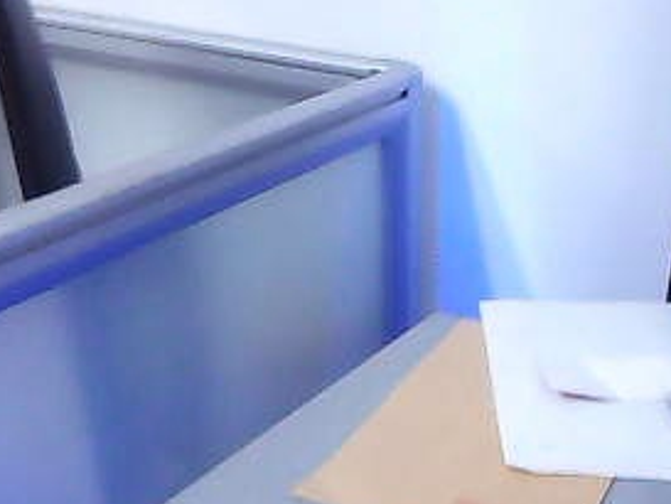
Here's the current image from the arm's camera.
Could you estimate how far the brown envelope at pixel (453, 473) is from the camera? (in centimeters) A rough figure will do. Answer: The brown envelope at pixel (453, 473) sits about 58 cm away.
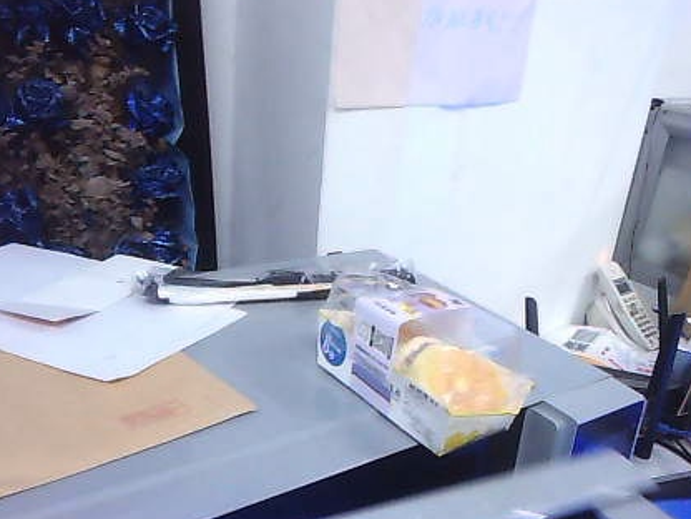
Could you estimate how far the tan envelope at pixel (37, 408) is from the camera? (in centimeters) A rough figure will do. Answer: The tan envelope at pixel (37, 408) sits about 42 cm away.
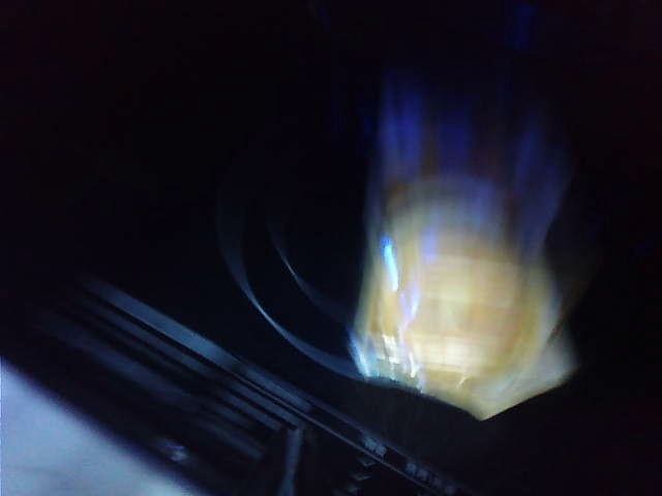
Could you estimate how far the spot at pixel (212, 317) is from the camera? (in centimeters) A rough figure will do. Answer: The spot at pixel (212, 317) sits about 19 cm away.
